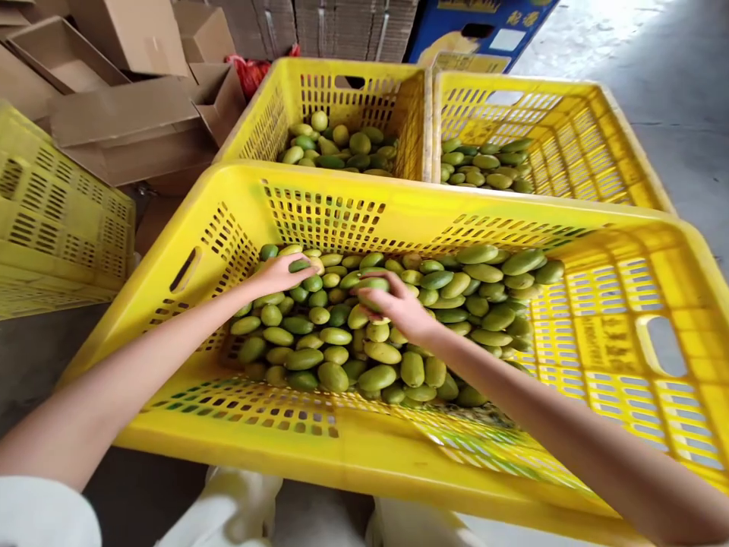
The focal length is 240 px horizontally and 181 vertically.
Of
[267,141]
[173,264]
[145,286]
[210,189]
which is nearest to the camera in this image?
[145,286]

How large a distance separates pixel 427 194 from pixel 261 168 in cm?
22.7

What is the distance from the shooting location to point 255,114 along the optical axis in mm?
423

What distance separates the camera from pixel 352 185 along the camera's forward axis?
326 mm

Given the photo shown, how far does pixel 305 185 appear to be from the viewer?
13.03 inches

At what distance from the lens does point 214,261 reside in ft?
1.106

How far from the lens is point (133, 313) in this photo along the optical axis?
8.03 inches

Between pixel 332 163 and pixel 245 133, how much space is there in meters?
0.209

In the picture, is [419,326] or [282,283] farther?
[282,283]

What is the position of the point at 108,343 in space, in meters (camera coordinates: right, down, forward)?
(-0.247, 0.091, 0.187)

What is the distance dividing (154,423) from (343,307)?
324mm

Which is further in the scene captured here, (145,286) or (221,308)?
(221,308)

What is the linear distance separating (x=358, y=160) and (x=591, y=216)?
436mm

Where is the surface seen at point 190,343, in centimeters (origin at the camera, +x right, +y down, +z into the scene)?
(-17.8, 9.6, 21.4)

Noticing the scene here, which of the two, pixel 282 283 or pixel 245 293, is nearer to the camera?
pixel 245 293

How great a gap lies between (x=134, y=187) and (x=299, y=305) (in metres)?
0.659

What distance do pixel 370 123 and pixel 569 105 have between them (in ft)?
1.426

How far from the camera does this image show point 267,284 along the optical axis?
0.316 m

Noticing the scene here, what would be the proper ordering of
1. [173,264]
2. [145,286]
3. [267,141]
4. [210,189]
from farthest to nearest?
1. [267,141]
2. [210,189]
3. [173,264]
4. [145,286]

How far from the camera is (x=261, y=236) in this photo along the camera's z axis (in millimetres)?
481

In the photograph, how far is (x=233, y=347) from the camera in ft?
1.492

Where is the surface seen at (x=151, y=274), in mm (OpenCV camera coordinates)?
(-231, 2, 218)

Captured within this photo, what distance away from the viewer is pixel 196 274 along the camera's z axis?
0.297 meters
